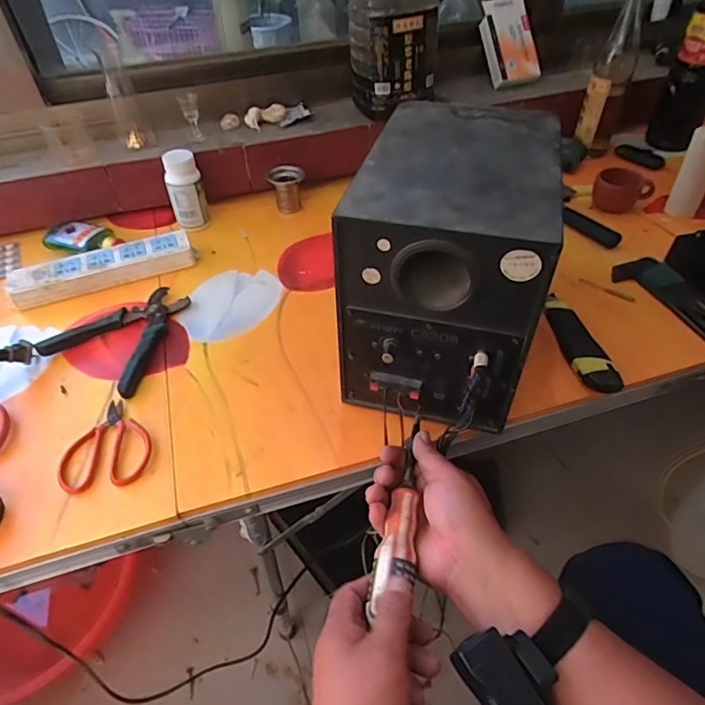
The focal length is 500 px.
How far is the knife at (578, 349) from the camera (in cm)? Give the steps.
Edge pixels: (547, 298), (617, 392)
True span parallel to the image plane ≈ 13.5 cm
Span in pixels = sqrt((617 - 547)^2 + (392 - 298)^2) = 117 px
Distance from the camera = focal length * true span / span in pixels = 500 * 13.5 / 117 = 57.7 cm
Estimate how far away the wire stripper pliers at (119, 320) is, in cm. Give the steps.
Edge pixels: (188, 296), (124, 399)
True span parallel to the image plane ≈ 14.6 cm
Span in pixels = sqrt((188 - 124)^2 + (399 - 296)^2) = 121 px
Distance from the camera = focal length * true span / span in pixels = 500 * 14.6 / 121 = 60.3 cm
